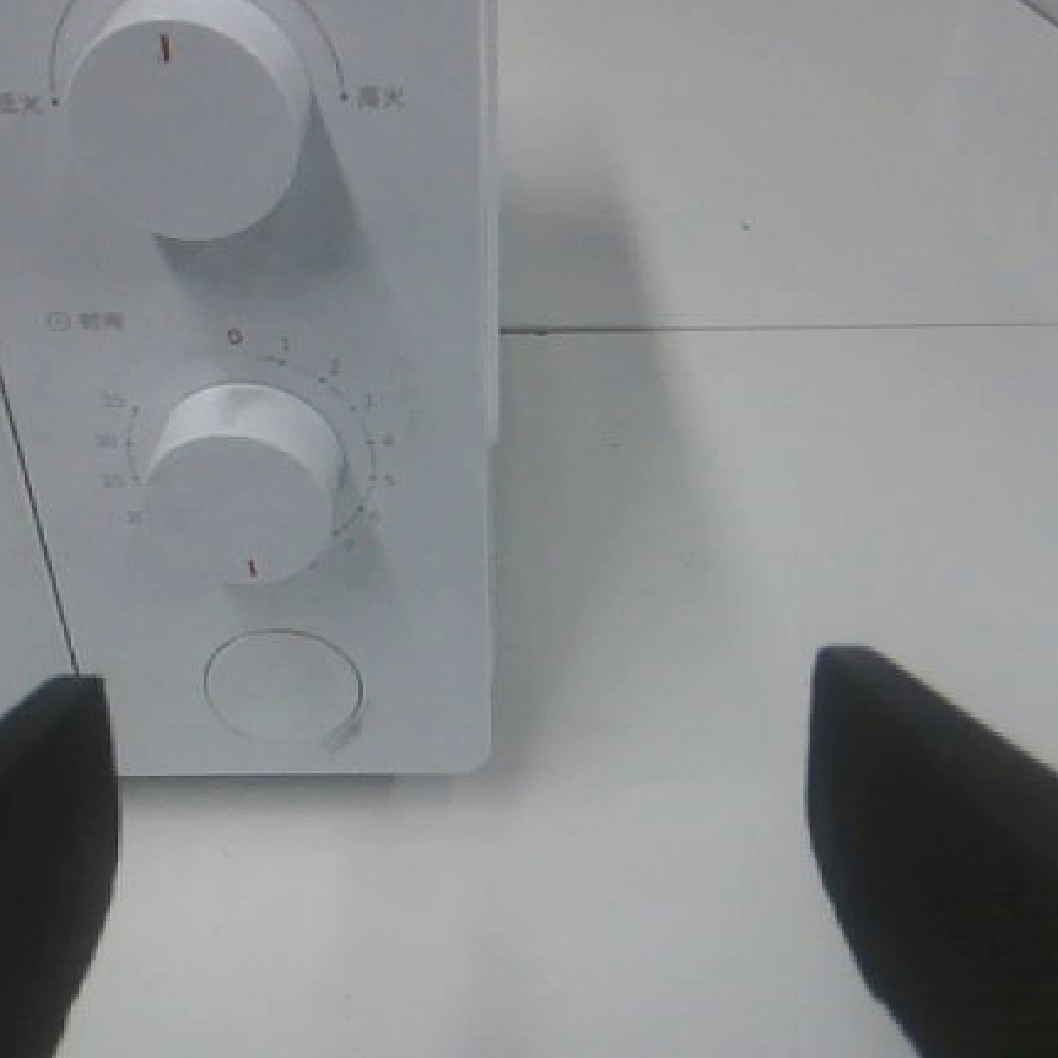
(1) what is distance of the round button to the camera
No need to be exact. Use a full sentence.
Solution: The distance from the camera to the round button is 11 in.
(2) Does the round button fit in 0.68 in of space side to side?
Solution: No.
